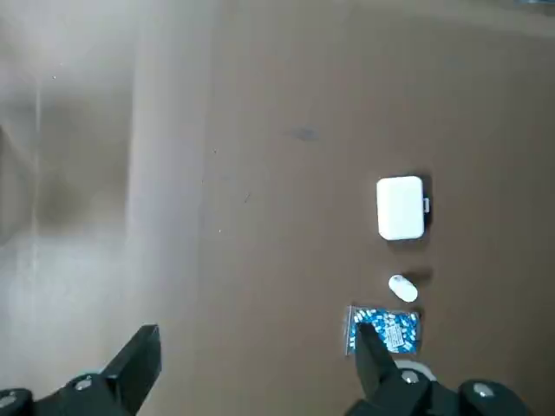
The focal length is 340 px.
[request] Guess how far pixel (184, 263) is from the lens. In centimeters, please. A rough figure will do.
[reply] 61
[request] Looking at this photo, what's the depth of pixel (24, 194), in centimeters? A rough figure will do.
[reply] 59
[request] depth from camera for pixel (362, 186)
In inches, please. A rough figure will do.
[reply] 24
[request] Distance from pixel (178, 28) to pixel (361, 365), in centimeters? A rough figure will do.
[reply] 61
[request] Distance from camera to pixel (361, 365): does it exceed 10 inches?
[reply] No.
